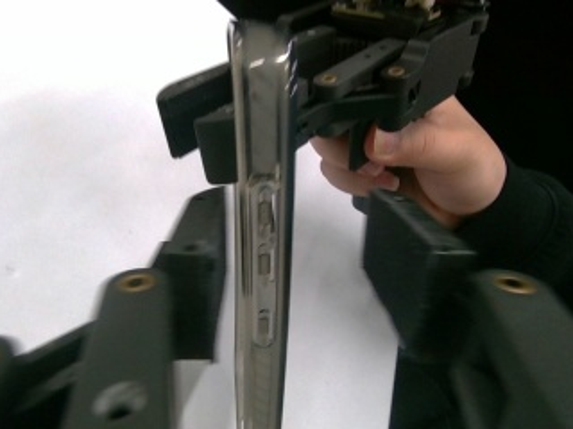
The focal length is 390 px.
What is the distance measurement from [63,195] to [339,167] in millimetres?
158

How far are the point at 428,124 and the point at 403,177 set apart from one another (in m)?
0.050

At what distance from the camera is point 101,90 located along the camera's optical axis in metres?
0.275

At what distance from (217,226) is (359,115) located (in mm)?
67

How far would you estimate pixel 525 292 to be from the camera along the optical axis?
72 millimetres

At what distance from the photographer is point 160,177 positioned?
0.878 ft

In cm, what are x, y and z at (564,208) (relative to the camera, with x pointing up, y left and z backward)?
(0.4, -18.3, -26.8)

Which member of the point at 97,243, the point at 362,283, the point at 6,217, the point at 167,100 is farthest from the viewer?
the point at 362,283

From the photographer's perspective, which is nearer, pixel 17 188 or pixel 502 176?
pixel 17 188

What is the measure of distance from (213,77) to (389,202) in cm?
8.1

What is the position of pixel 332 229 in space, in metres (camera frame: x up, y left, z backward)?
(-0.014, -0.040, -0.355)

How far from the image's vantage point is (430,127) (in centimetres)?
17.7

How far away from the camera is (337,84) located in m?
0.123

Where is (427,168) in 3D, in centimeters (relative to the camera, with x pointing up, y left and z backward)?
(2.2, -6.9, -19.7)

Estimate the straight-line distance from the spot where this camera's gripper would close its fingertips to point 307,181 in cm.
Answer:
26.1

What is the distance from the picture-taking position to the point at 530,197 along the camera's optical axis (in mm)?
252

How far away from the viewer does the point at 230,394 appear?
0.217 metres

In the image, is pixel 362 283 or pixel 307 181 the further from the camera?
pixel 307 181

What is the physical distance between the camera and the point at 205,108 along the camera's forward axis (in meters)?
0.141

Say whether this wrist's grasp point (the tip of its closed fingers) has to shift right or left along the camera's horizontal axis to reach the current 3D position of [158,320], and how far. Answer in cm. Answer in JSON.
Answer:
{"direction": "left", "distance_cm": 2.1}

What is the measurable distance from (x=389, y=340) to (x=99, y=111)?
284mm

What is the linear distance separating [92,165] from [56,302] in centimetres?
9.3

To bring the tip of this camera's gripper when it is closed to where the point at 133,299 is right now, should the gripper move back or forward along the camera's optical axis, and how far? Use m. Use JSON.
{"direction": "back", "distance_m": 0.049}

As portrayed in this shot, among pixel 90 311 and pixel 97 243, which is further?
pixel 97 243

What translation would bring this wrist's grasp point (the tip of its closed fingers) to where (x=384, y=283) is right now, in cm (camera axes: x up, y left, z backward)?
(-1.0, -2.3, 1.6)

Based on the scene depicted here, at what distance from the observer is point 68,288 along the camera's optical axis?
0.192m

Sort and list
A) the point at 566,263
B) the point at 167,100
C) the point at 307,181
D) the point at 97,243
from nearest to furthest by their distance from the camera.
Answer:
the point at 167,100 → the point at 97,243 → the point at 566,263 → the point at 307,181
